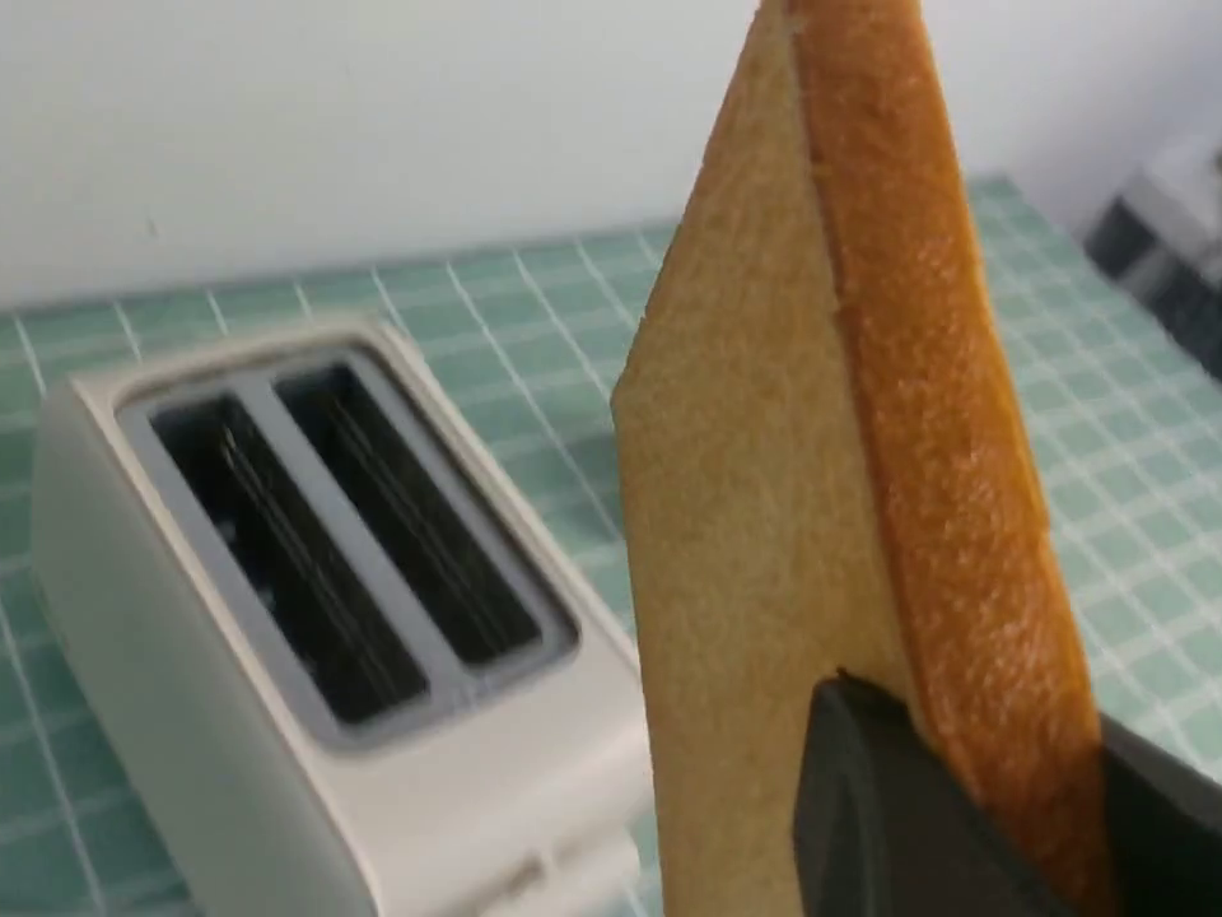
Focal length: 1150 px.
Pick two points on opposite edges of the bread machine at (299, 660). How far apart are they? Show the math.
True size ≈ 17.9 cm
Endpoints: (118, 756), (547, 530)
Size in pixels = sqrt((547 - 118)^2 + (756 - 530)^2) = 485 px
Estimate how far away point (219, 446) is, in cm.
39.4
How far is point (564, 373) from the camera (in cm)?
69.2
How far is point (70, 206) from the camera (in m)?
0.544
